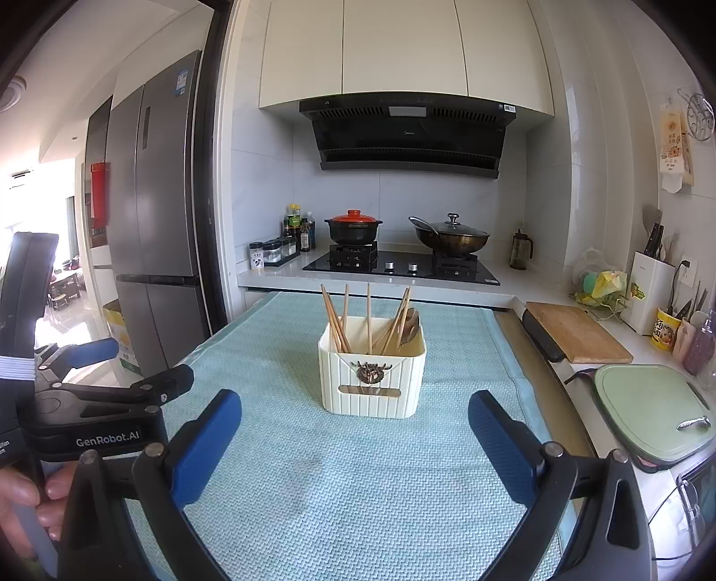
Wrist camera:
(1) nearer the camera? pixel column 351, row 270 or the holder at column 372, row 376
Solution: The holder at column 372, row 376.
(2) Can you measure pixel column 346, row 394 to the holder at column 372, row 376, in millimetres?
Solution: 57mm.
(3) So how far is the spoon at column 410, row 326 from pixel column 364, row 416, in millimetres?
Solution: 174mm.
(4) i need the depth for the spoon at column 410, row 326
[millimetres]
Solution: 473mm.
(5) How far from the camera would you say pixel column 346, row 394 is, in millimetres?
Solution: 419mm.
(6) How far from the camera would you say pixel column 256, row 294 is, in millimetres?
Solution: 1043mm.
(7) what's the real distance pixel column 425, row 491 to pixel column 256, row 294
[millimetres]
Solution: 937mm.
